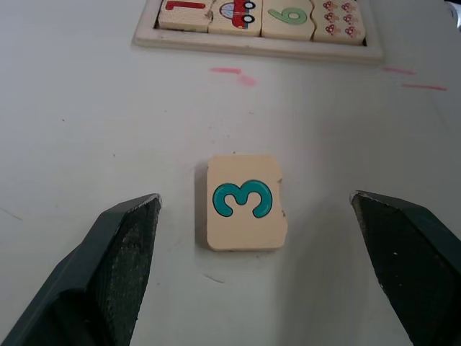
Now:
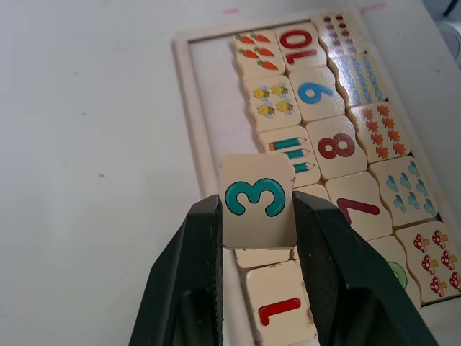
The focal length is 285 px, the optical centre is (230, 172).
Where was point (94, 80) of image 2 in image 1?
out of view
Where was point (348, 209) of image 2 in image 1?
out of view
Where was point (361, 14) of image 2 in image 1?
out of view
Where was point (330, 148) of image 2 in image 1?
out of view
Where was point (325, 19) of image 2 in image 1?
out of view
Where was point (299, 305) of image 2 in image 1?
[203, 10]
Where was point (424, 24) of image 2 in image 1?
out of view
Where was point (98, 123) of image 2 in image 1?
out of view
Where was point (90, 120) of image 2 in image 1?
out of view
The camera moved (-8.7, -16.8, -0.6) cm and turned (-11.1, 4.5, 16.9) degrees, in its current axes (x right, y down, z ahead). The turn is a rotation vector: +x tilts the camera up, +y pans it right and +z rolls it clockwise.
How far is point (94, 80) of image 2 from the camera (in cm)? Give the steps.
Match in image 1: out of view, so can't triangulate
Depth by eye ≈ 17.9 cm
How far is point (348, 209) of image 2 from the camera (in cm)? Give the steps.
Match in image 1: out of view, so can't triangulate
Depth by eye ≈ 14.9 cm
